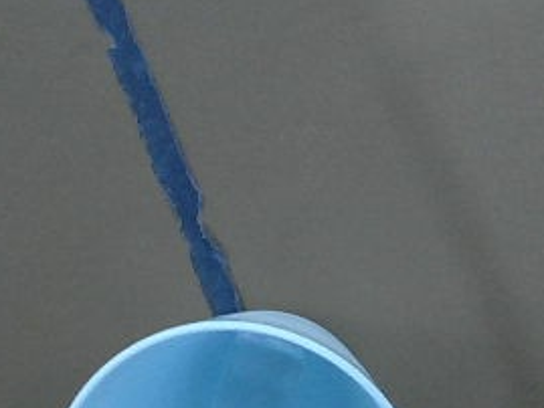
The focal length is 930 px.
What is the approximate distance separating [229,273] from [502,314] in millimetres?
75

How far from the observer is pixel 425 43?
0.850 feet

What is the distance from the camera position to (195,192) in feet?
0.875

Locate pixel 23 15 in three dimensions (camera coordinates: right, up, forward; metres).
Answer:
(-0.073, 0.056, 0.269)

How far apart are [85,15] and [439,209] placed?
0.374 ft

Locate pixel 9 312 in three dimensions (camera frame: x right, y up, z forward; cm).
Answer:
(-7.9, -3.2, 27.4)

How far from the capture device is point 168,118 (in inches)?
10.49

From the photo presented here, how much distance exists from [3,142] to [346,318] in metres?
0.112

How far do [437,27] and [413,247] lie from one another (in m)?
0.060

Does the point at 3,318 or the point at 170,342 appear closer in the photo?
the point at 170,342

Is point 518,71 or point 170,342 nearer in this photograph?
point 170,342

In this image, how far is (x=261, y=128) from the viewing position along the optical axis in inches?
10.40

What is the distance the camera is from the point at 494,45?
25.7 cm

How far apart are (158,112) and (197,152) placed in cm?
1.6

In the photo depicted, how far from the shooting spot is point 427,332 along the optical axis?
0.262 meters

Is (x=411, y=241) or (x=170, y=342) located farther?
(x=411, y=241)

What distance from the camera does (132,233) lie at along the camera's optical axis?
26.9 cm

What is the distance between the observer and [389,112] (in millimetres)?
261

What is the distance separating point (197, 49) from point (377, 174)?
6.1 cm

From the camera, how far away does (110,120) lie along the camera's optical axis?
268 millimetres

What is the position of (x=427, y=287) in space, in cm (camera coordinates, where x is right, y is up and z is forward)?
(4.2, -2.3, 26.2)
